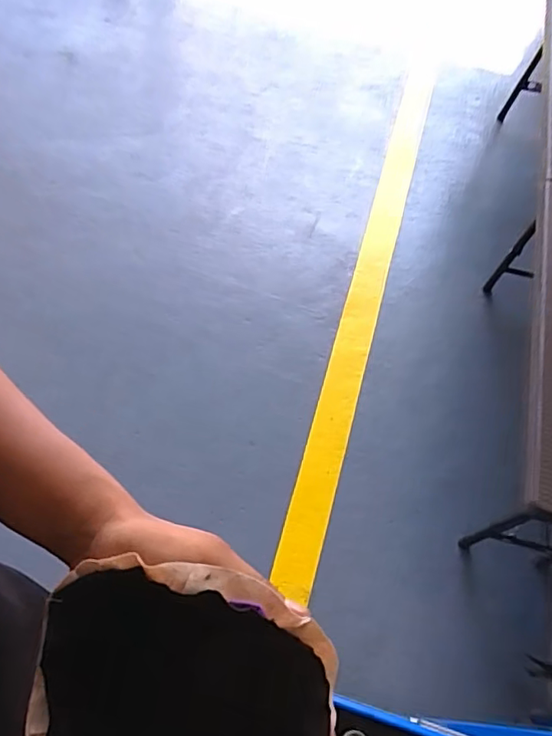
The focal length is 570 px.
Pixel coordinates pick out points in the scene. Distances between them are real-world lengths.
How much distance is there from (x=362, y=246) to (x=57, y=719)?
1.788 meters

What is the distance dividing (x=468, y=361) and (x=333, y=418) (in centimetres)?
42.0

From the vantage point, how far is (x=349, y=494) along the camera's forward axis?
1.558 metres

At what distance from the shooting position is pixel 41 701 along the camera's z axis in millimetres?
297

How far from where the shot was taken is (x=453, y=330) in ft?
5.837

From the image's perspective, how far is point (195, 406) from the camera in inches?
57.05

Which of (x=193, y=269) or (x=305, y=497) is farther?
(x=193, y=269)

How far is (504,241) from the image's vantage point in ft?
6.411

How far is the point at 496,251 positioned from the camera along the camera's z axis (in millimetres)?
1955

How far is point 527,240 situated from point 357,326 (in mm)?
513

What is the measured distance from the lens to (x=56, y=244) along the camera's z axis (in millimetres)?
1731

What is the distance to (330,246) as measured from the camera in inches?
75.82

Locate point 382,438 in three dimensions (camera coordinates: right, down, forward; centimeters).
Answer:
(29.3, 19.9, 160.2)

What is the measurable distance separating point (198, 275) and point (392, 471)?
826mm

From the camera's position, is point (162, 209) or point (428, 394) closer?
point (428, 394)

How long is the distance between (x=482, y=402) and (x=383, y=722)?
1257mm

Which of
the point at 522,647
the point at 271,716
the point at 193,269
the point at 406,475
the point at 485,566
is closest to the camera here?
the point at 271,716

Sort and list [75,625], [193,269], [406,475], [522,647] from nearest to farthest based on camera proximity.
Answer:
[75,625] < [522,647] < [406,475] < [193,269]

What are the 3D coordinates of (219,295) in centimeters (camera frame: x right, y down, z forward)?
(-17.9, -21.8, 177.9)

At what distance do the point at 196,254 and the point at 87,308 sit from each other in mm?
420

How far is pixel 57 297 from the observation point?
61.14 inches

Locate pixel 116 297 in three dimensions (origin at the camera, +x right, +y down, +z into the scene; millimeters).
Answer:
(-456, -198, 1611)

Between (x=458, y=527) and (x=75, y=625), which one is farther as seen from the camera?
(x=458, y=527)
